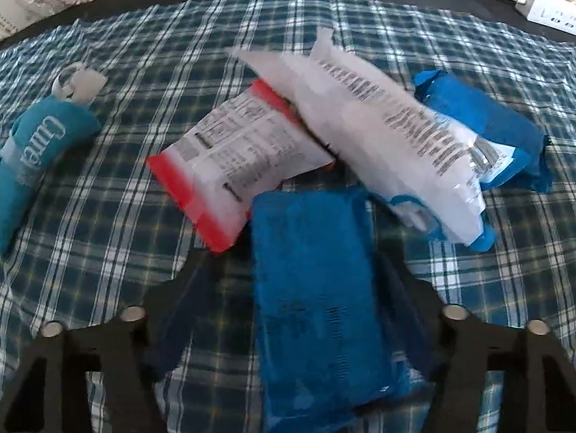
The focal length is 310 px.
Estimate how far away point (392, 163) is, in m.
0.109
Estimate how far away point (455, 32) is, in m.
0.232
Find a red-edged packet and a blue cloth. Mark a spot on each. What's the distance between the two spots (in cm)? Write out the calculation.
Red-edged packet: pixel (251, 142), depth ≈ 13.5 cm
Blue cloth: pixel (51, 126), depth ≈ 12.2 cm
Difference across the image ≈ 11.0 cm
Depth difference = 13.5 − 12.2 = 1.3 cm
Total distance = √(difference across the image² + depth difference²) = √(11.0² + 1.3²) = 11.1 cm
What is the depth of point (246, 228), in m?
0.129
